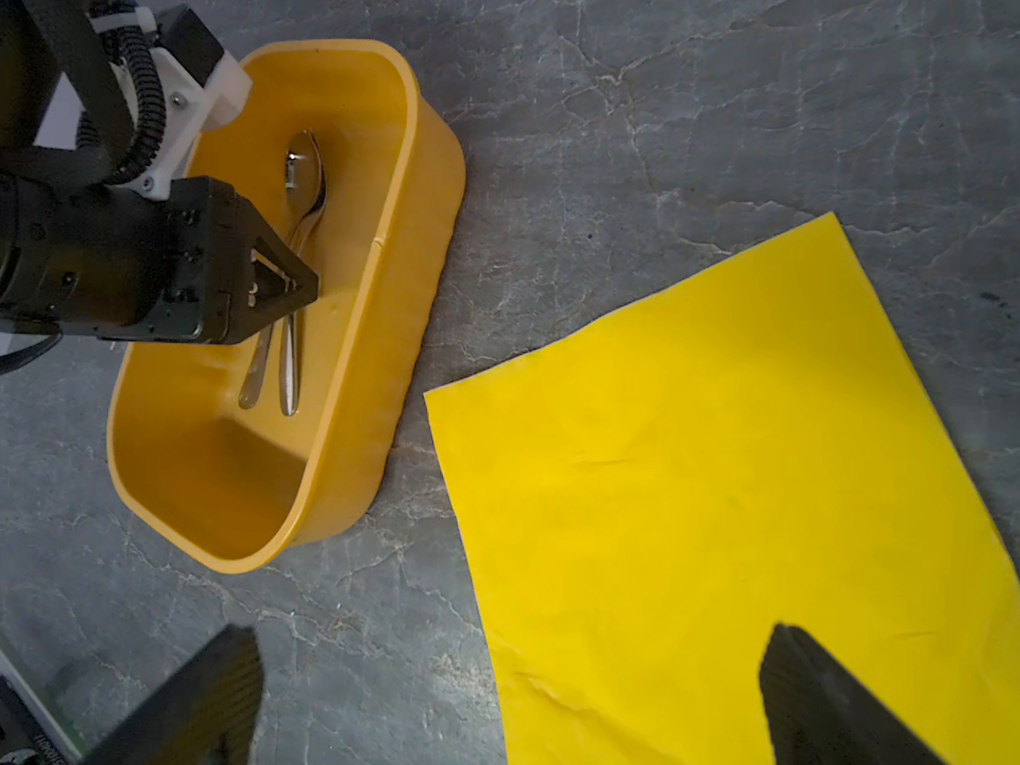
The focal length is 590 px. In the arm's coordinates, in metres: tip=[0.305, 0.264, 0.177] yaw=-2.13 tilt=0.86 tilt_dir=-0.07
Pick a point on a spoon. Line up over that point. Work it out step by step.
Spoon: at (303, 149)
Spot straight below the gripper: (699, 560)
Error right in the image ≈ -0.222 m
Error up in the image ≈ 0.223 m
Image right, in the arm's axes = (cos(yaw), sin(yaw)) = (cos(-2.13), sin(-2.13)) = (-0.531, -0.848)
Image up, in the arm's axes = (-sin(yaw), cos(yaw)) = (0.848, -0.531)
Move = error right × image right + error up × image up = -0.222 × (-0.531, -0.848) + 0.223 × (0.848, -0.531) = (0.307, 0.070) m
New position = tip + move = (0.305, 0.264) + (0.307, 0.070) = (0.612, 0.334) m
Distance to move = √(0.307² + 0.070²) = 0.315 m
Lined up already (within 0.02 m)? 0.315 ≥ 0.02, so no
